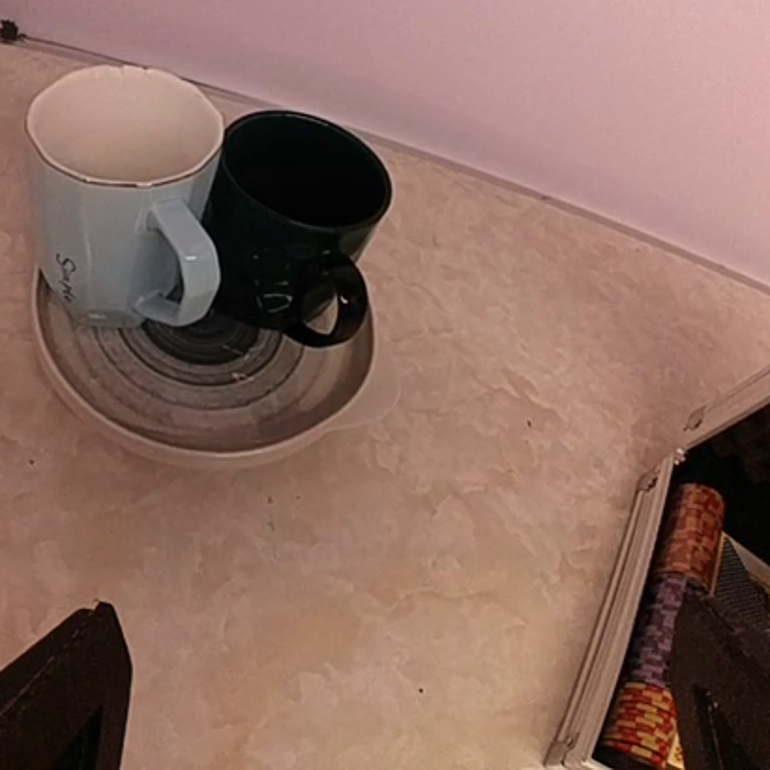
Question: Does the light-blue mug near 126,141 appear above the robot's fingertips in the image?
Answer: Yes

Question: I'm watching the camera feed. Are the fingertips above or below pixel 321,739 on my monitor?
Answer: Above

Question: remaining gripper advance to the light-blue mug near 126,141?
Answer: 22.8cm

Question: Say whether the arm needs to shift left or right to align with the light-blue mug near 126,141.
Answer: Left

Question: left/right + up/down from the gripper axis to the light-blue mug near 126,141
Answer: 12.1cm to the left, 3.8cm up

